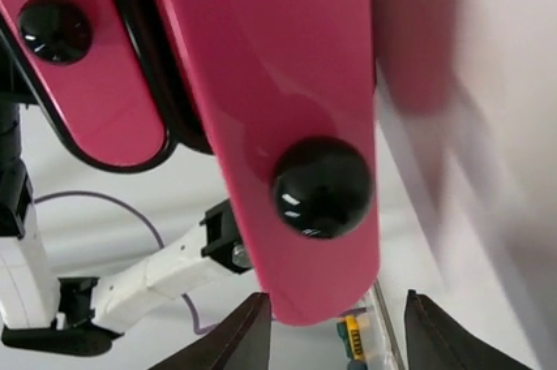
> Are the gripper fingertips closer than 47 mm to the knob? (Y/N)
Y.
